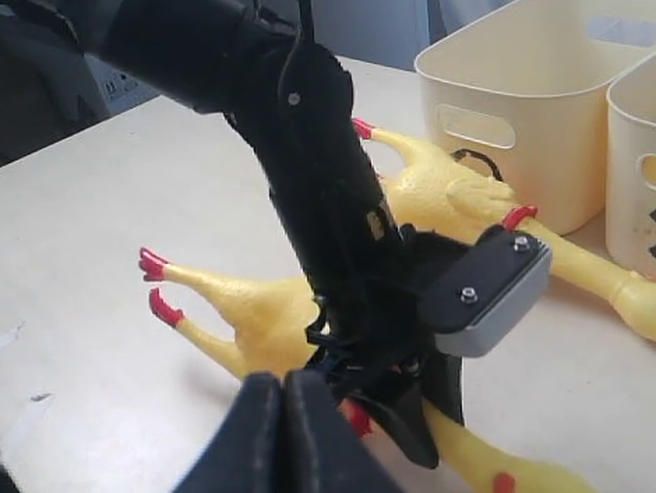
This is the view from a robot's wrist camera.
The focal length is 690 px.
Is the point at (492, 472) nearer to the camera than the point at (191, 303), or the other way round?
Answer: point at (492, 472)
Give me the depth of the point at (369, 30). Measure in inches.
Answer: 61.9
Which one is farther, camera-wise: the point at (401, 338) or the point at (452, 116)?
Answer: point at (452, 116)
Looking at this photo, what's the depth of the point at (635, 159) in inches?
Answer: 19.9
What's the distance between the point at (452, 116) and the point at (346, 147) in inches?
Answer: 12.6
